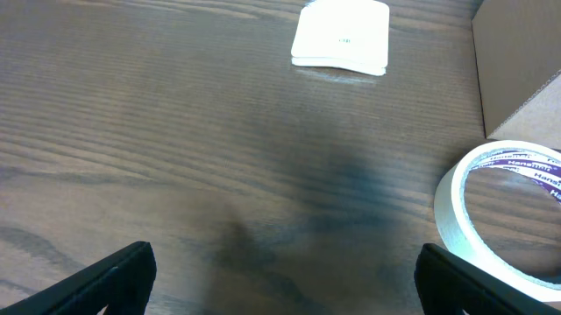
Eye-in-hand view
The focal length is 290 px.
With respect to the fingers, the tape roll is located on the right.
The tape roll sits 17.7cm from the camera.
